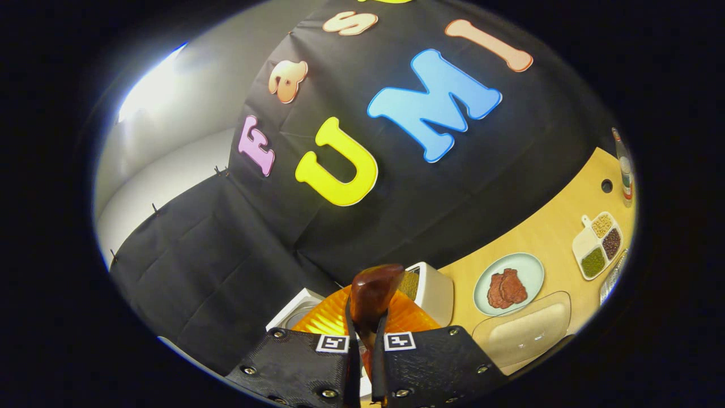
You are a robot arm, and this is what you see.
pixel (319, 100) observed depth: 521 mm
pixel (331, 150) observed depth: 597 mm
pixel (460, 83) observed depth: 336 mm
